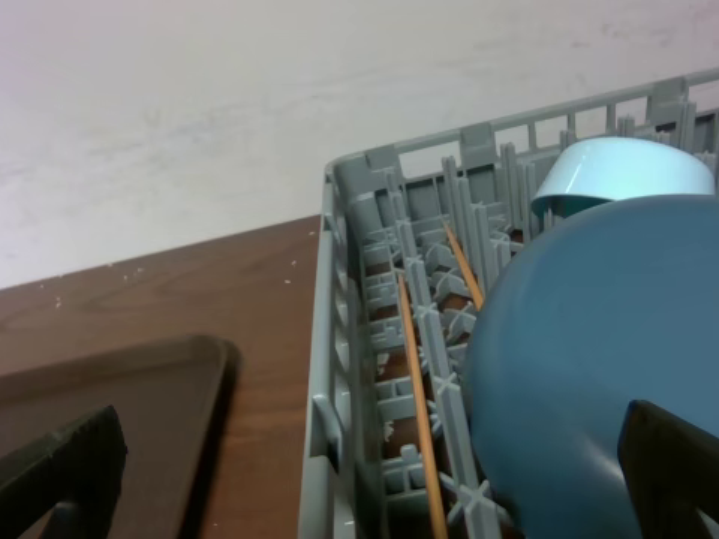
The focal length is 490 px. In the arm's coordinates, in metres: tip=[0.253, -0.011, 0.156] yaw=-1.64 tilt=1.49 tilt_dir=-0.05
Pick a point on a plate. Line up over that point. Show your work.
Plate: at (662, 360)
Where the gripper would land: below the image
Gap right in the image ≈ 0.090 m
Gap up in the image ≈ 0.064 m
Image right, in the arm's axes = (cos(yaw), sin(yaw)) = (cos(-1.64), sin(-1.64)) = (-0.069, -0.998)
Image up, in the arm's axes = (-sin(yaw), cos(yaw)) = (0.998, -0.069)
Move = gap right * image right + gap up * image up = 0.090 * (-0.069, -0.998) + 0.064 * (0.998, -0.069) = (0.058, -0.094) m
New position = tip + move = (0.253, -0.011) + (0.058, -0.094) = (0.311, -0.105) m
Length of the move = sqrt(0.058^2 + (-0.094)^2) = 0.110 m
Lined up already (within 0.02 m)? 0.110 >= 0.02, so no
